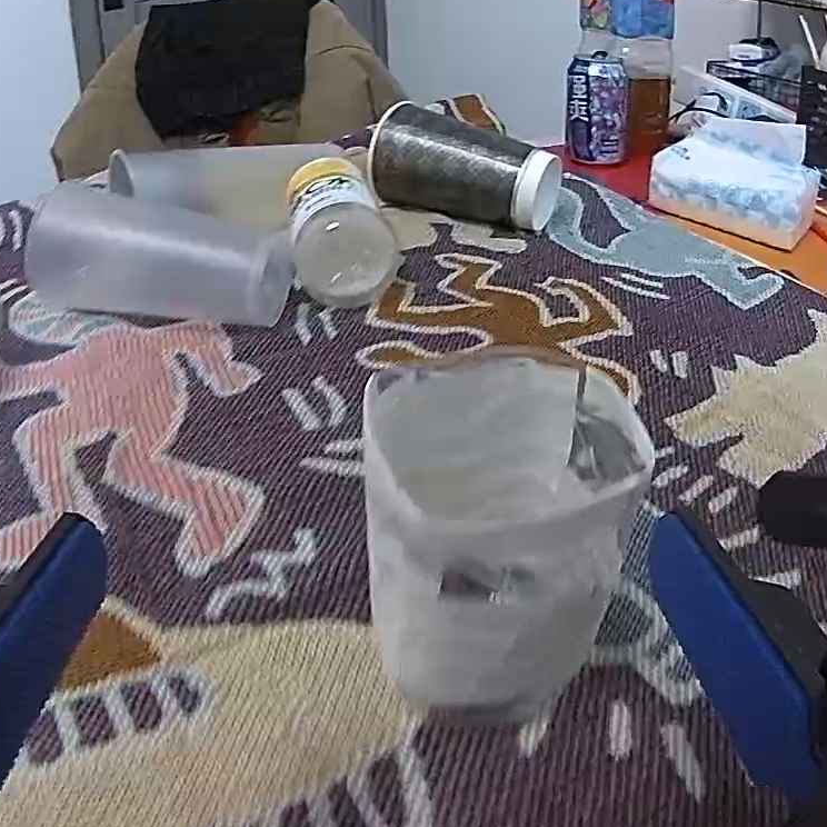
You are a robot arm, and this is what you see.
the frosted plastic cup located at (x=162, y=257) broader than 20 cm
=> no
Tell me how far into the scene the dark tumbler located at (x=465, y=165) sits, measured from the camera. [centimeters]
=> The dark tumbler located at (x=465, y=165) sits about 49.7 cm away.
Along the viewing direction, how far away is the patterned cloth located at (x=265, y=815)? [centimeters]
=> It's about 15.8 cm away.
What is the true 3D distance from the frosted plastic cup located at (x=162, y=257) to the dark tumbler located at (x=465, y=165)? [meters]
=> Estimated: 0.234 m.
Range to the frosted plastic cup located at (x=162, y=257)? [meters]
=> I'd say 0.388 m.
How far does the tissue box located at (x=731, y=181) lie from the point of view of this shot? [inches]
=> The depth is 19.7 in.
